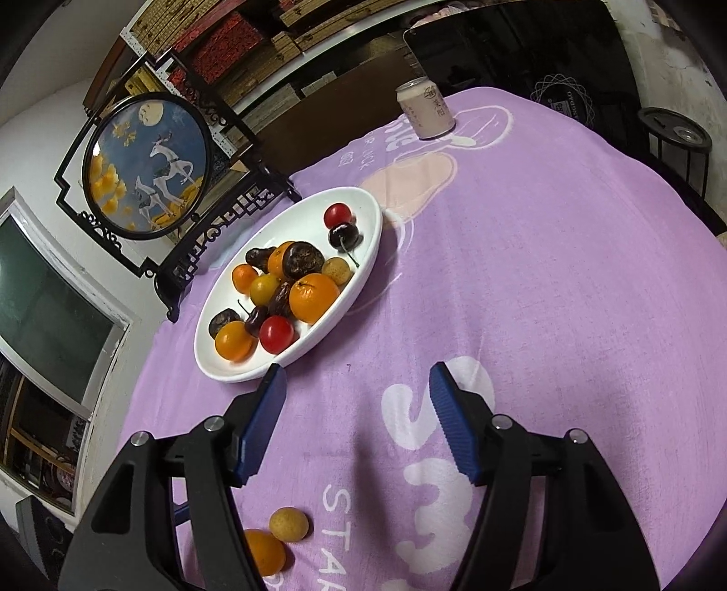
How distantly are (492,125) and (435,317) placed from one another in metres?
0.289

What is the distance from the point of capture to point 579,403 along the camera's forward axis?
0.095 metres

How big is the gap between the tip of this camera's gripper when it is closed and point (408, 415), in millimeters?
46

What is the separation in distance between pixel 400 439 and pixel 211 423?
106 millimetres

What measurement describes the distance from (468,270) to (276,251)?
0.637 feet

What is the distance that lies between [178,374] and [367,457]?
343 mm

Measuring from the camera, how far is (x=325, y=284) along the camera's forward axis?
21.0 centimetres

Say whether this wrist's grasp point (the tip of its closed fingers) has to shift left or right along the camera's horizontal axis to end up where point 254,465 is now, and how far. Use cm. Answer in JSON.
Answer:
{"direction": "left", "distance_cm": 3.4}

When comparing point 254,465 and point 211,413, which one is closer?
point 254,465

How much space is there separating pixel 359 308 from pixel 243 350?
11.9 centimetres

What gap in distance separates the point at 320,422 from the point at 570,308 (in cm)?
17.4

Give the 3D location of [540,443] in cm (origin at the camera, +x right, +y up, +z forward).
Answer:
(5.7, -4.6, 6.6)

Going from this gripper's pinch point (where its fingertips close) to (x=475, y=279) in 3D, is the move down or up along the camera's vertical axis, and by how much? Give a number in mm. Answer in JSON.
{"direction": "up", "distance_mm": 48}

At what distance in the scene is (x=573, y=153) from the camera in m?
0.176

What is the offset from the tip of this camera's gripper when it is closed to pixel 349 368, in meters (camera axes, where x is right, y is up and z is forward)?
(-0.008, -0.014, 0.065)

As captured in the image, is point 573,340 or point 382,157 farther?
point 382,157

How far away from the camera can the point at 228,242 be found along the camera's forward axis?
573 mm

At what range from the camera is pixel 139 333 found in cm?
109.1

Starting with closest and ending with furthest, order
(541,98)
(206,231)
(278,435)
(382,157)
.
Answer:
1. (278,435)
2. (382,157)
3. (206,231)
4. (541,98)

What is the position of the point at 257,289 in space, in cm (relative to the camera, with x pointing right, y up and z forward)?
(-10.0, 0.7, 26.3)

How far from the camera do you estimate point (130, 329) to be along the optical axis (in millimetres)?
1058

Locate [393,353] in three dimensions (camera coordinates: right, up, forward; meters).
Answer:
(0.022, -0.038, 0.182)

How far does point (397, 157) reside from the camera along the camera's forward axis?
14.75 inches

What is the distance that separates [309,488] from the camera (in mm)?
148

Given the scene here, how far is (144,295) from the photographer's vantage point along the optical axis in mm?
1151

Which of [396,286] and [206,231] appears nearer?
[396,286]

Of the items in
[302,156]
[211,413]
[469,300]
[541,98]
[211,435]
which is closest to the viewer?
[211,435]
